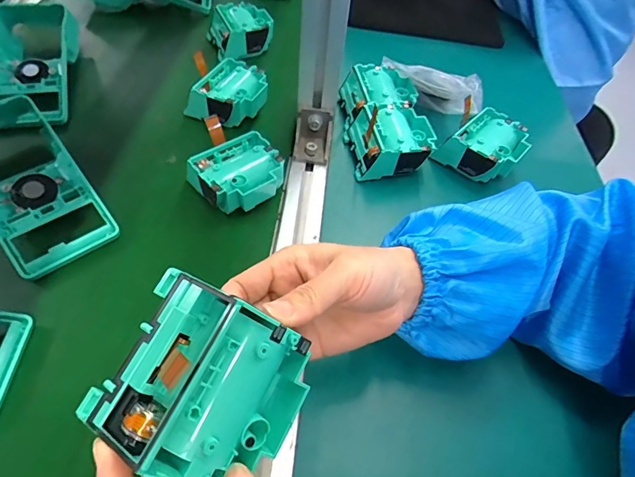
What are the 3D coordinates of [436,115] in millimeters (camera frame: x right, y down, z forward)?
(144, -148, 495)

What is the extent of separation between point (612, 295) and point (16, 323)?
418mm

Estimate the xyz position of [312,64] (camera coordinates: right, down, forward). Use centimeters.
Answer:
(-0.5, -16.8, 39.5)

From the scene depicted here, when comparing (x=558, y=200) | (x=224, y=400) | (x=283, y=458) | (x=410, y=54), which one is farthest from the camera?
(x=410, y=54)

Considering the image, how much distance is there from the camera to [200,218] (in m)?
0.38

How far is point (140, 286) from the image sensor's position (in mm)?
336

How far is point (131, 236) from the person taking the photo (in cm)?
35.7

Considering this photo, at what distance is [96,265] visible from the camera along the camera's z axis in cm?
34.1

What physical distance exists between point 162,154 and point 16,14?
27.3cm

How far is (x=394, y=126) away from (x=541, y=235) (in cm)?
19.6

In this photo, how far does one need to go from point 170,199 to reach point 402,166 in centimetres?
22.8

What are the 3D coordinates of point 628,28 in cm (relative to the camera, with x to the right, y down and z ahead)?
(46.1, -31.1, 60.5)

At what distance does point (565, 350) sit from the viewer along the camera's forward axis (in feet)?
0.93

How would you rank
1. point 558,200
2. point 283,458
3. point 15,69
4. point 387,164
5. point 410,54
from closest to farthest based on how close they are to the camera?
point 283,458
point 558,200
point 387,164
point 15,69
point 410,54

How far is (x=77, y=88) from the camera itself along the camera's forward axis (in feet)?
1.62

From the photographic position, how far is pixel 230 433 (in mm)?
177

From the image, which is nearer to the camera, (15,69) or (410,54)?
(15,69)

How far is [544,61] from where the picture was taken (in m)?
0.61

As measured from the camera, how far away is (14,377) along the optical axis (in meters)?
0.28

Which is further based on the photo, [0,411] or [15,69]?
[15,69]

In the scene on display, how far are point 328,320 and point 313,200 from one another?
0.18 metres

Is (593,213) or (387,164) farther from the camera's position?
(387,164)

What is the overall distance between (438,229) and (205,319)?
0.557ft
